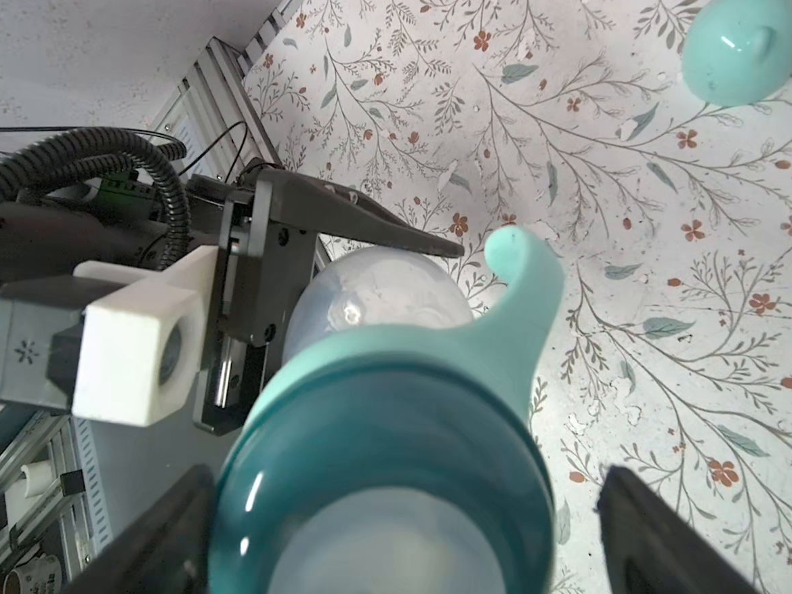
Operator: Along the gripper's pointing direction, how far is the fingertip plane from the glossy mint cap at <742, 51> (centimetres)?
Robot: 23.6 centimetres forward.
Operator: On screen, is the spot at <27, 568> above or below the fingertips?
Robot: In the picture, the spot at <27, 568> is below the fingertips.
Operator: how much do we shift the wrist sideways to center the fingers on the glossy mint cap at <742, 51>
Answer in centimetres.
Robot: Should be 20.2 centimetres to the right.
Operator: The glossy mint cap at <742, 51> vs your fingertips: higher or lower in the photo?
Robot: In the photo, the glossy mint cap at <742, 51> appears higher than the fingertips.
